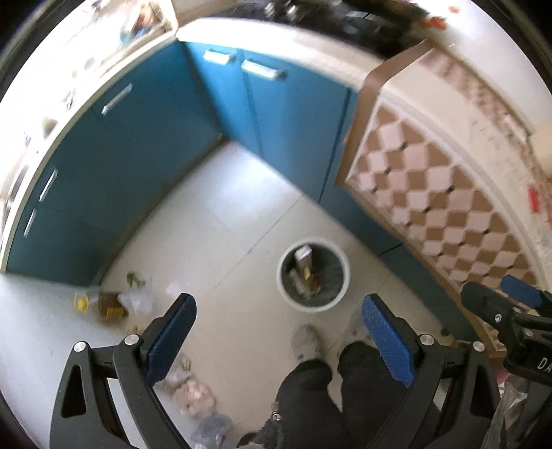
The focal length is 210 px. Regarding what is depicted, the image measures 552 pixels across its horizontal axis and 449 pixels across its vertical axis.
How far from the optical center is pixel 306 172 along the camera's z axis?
72.2 centimetres

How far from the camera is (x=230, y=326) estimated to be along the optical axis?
2.864 feet

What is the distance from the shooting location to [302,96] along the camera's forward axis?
41.5 centimetres

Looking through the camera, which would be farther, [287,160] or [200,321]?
[200,321]

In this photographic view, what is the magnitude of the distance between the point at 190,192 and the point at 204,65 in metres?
0.66

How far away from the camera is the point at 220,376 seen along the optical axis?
31.93 inches

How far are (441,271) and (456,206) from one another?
229 millimetres

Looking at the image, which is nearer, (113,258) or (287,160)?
(287,160)

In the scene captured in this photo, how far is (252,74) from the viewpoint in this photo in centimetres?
45.9

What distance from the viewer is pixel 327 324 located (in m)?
0.85

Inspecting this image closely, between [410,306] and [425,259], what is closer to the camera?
[425,259]

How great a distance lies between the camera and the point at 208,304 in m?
0.90

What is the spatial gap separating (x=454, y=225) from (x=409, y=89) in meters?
0.27

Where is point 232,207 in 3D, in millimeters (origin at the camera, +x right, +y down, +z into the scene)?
(-211, -144, 1018)

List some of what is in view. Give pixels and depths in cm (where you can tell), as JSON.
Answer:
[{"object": "yellow cap", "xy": [83, 303]}, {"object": "pale tiled floor", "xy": [221, 242], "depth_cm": 97.5}, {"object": "crumpled clear bag", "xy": [138, 301]}, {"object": "blue cabinets", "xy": [145, 145], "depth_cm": 71.6}, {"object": "trash bin", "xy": [313, 274]}]

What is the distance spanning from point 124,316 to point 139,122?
953mm

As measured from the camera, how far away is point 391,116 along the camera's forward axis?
28.2 centimetres

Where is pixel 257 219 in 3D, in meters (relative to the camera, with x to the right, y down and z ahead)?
(-0.085, -0.081, 0.994)
